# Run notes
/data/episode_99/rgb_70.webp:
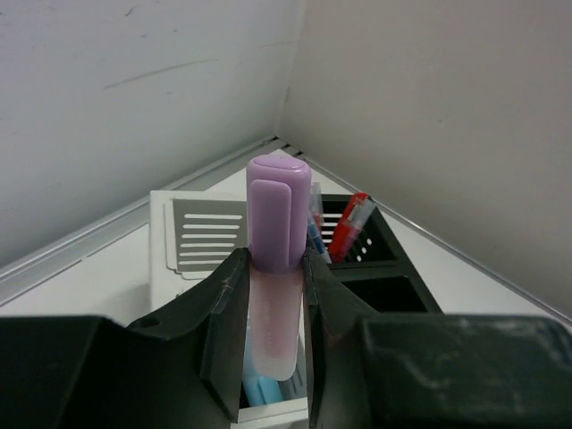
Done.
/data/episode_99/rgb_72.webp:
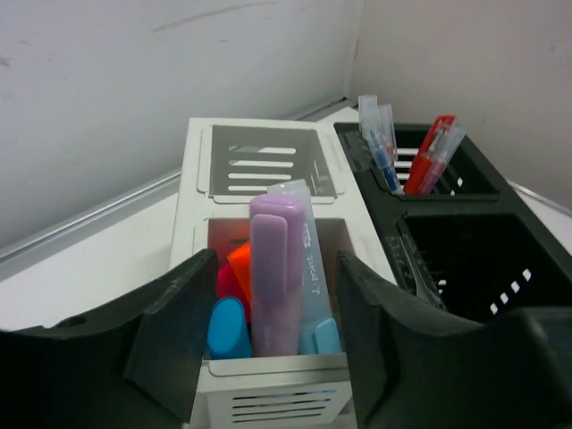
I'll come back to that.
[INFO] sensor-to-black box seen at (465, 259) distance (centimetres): 23.7
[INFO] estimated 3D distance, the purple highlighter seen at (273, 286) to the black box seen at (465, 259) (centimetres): 15.9
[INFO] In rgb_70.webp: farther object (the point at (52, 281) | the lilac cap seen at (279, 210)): point at (52, 281)
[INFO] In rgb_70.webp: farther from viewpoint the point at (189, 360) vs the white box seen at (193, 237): white box seen at (193, 237)
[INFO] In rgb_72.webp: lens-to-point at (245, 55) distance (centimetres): 43.8
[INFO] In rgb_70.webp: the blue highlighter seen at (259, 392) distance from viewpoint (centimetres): 23.8
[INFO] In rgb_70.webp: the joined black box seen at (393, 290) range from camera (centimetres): 29.9
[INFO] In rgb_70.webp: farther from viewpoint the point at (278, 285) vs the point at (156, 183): point at (156, 183)
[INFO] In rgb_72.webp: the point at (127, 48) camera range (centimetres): 33.0
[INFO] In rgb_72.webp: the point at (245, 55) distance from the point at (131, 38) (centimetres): 14.9
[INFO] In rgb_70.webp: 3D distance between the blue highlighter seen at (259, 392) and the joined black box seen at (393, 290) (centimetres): 13.8
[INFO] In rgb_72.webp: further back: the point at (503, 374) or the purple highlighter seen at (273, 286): purple highlighter seen at (273, 286)
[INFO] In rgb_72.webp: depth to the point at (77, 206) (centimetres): 37.1
